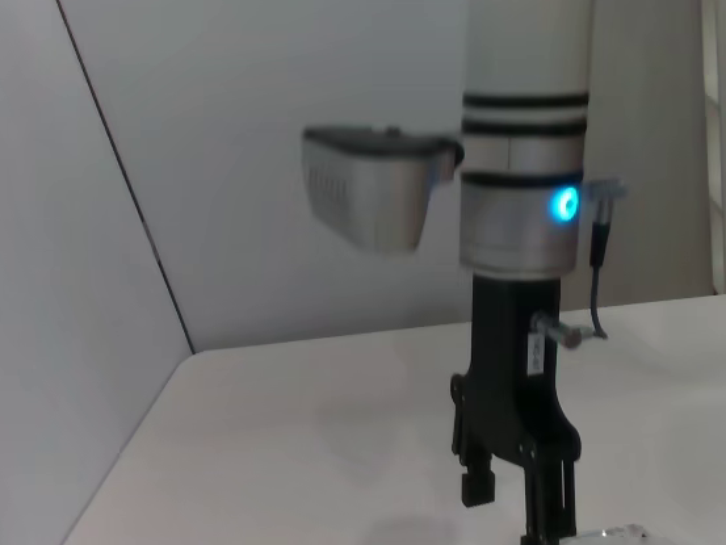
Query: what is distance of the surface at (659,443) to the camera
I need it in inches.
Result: 22.8 inches.
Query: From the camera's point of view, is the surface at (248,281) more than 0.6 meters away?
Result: Yes.
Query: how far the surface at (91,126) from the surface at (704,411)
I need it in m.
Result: 0.574 meters.
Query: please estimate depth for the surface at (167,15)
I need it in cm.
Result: 71.7 centimeters.
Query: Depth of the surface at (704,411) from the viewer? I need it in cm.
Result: 59.9 centimeters.
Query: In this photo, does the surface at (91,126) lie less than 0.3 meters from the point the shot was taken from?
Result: No.
